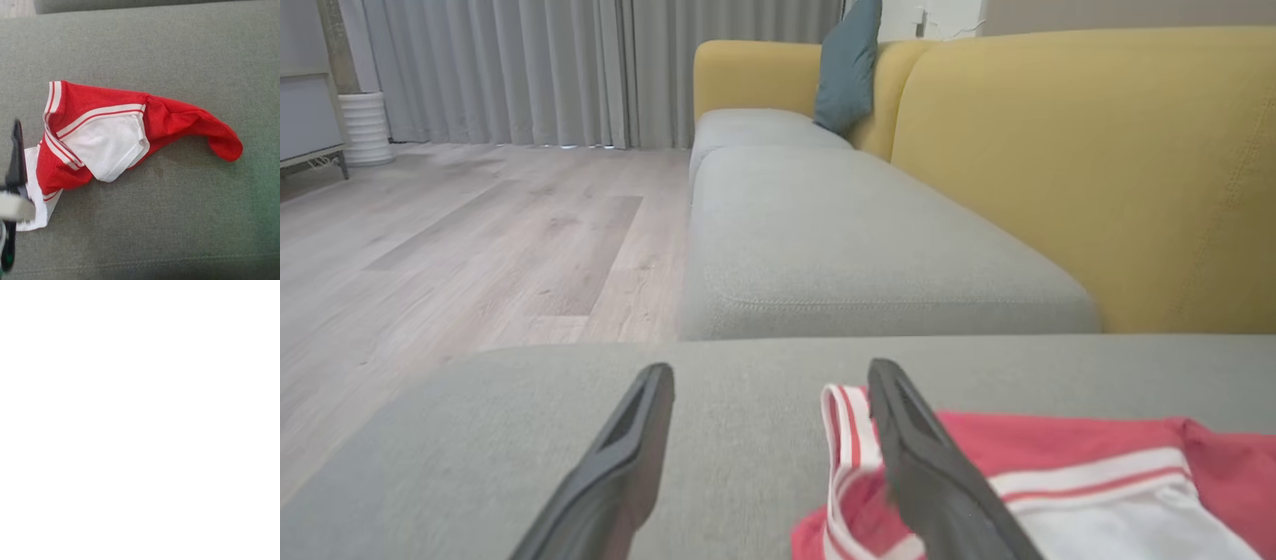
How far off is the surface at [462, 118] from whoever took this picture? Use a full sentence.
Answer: The camera sees the surface at [462, 118] at a depth of 345 cm.
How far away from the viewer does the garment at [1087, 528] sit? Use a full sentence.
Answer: From the look of it, the garment at [1087, 528] is 19 cm from the camera.
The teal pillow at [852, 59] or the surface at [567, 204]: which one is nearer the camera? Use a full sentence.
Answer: In this photo, of the teal pillow at [852, 59] and the surface at [567, 204], the one closer to the camera is the teal pillow at [852, 59].
